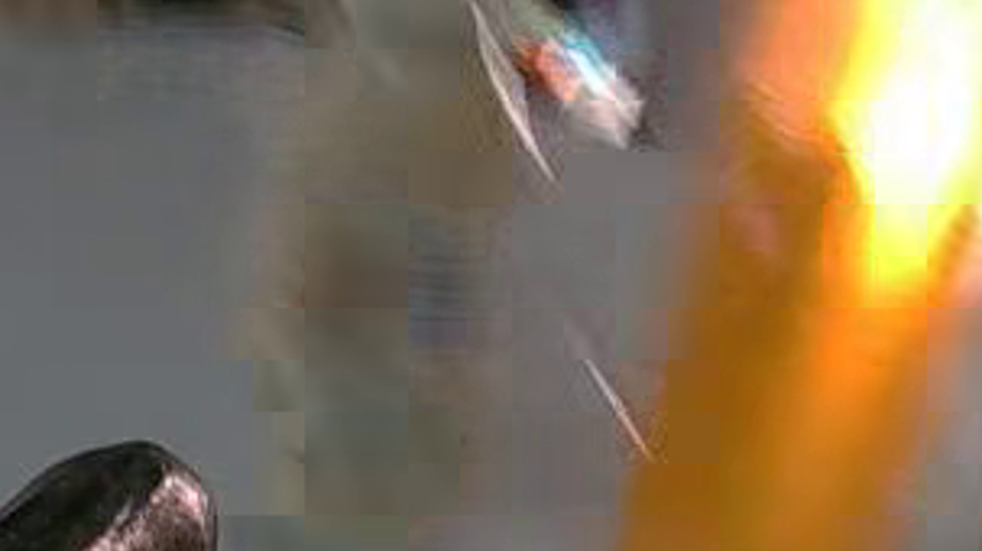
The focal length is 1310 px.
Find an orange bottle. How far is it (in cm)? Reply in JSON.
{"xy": [789, 332], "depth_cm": 22.7}
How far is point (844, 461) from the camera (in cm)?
23.3
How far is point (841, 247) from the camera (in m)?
0.22
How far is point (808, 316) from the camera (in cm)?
22.5
